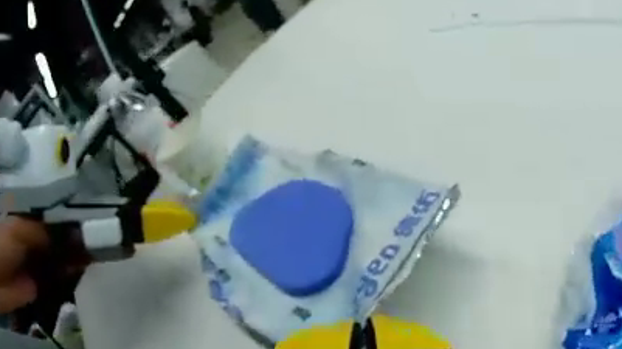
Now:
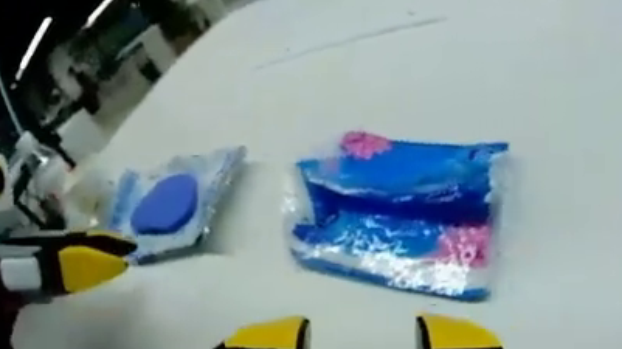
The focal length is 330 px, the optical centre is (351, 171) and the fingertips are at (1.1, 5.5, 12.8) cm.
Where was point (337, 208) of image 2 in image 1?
[618, 308]
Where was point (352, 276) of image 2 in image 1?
out of view
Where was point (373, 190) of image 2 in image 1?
out of view
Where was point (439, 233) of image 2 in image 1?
out of view
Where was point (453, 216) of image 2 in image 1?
out of view
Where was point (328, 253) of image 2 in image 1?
out of view
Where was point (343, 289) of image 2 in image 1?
out of view
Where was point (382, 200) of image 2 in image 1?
out of view
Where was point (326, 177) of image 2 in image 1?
out of view
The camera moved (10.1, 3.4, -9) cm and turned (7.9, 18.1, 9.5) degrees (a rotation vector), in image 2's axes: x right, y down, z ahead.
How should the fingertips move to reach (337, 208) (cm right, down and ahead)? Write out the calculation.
Match in image 1: (618, 308)
Lens distortion: too large to triangulate
Depth by eye ≈ 20.8 cm
Right of the camera = (x - centre x) * depth / focal length = (337 - 351) * 20.8 / 330 = -0.9 cm
Down from the camera = (y - centre y) * depth / focal length = (208 - 171) * 20.8 / 330 = 2.3 cm
Offset = (right, down, depth) - fingertips = (-0.9, 2.3, 20.8) - (1.1, 5.5, 12.8) = (-2.0, -3.2, 8.0) cm
Is that point where the fingertips would close? no
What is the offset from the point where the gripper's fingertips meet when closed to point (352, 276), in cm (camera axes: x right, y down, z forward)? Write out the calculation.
Match in image 1: out of view, so can't triangulate
Depth by eye ≈ 18.5 cm
Right of the camera ≈ 0.1 cm
Down from the camera ≈ 6.1 cm
Offset = (right, down, depth) - fingertips = (0.1, 6.1, 18.5) - (1.1, 5.5, 12.8) = (-1.0, 0.6, 5.7) cm
Is that point where the fingertips would close? no
